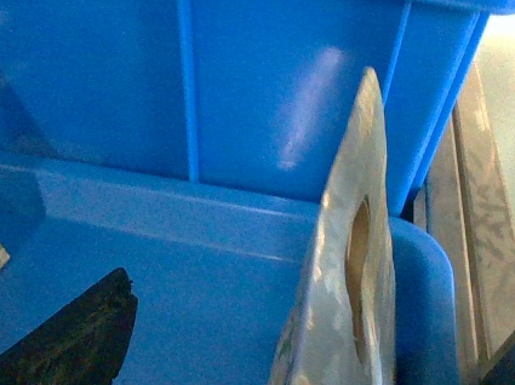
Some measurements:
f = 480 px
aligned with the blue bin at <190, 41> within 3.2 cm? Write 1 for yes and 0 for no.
0
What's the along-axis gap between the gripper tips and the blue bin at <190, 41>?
approximately 14.4 cm
